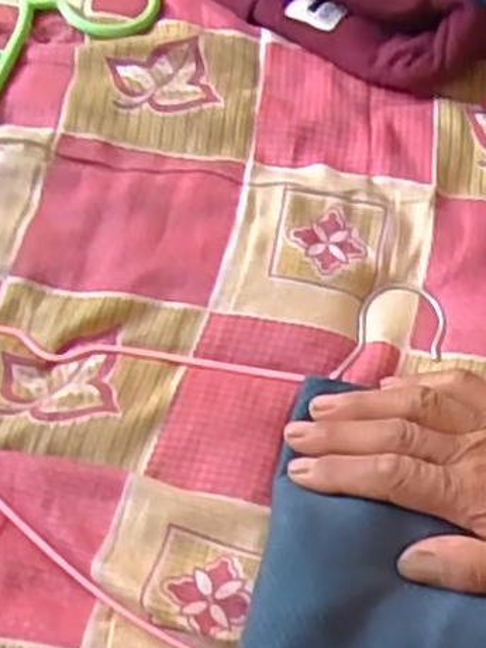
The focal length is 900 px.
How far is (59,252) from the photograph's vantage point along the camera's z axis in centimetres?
46.6

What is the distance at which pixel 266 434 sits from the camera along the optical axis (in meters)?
0.416

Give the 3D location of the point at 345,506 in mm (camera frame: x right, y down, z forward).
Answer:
(45, 79, 384)

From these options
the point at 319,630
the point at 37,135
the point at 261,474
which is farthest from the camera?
the point at 37,135

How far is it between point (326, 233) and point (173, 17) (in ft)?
0.580

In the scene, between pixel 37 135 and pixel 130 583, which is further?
pixel 37 135

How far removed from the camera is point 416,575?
0.368 meters

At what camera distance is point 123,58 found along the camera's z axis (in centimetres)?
53.7

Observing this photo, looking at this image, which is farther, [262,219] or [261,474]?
[262,219]

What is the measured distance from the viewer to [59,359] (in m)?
0.439

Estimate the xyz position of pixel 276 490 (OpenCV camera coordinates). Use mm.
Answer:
(15, 74, 395)

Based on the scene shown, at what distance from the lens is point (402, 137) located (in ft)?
1.690

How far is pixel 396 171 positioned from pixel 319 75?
86 millimetres

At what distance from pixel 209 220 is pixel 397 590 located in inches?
8.48

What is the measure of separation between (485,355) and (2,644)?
0.258 meters

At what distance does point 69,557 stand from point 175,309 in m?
0.134

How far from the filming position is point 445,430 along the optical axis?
0.400 metres

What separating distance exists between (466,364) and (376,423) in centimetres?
6.9

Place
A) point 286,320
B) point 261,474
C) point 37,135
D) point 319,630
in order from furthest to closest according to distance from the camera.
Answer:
point 37,135 → point 286,320 → point 261,474 → point 319,630

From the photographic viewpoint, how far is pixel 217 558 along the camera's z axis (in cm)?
38.0

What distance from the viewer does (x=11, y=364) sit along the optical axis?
17.20 inches

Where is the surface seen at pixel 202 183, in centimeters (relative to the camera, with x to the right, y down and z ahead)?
(-2.1, -7.3, 49.3)
